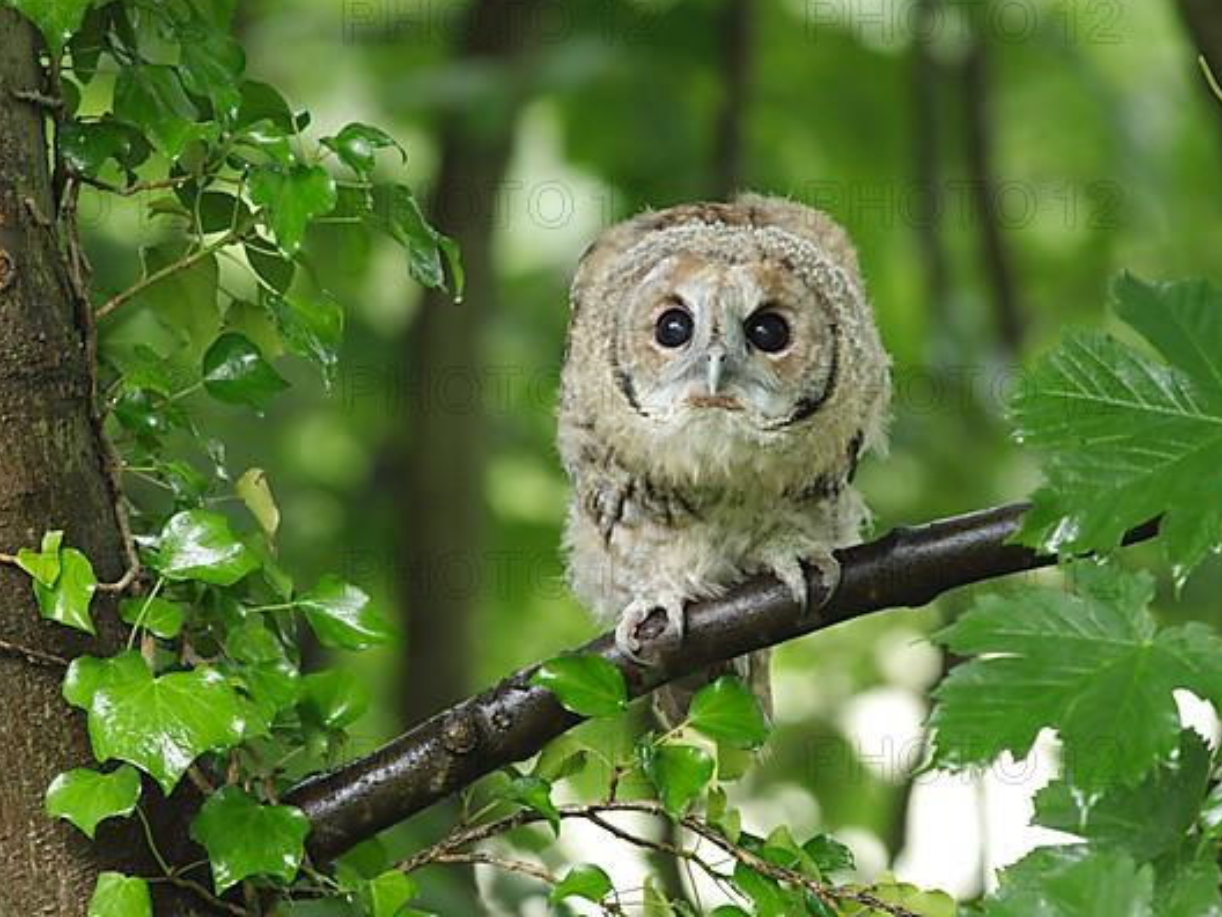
**Question:** Quick one: is the tawny owl at 716,408 under 0.33 feet wide?
**Answer:** no

**Question:** Give the depth of the tawny owl at 716,408 relative to the camera.
**Answer:** 5.1 feet

**Question:** What depth would a depth sensor at the camera report for the twig at 165,274?
**Answer:** 4.1 feet

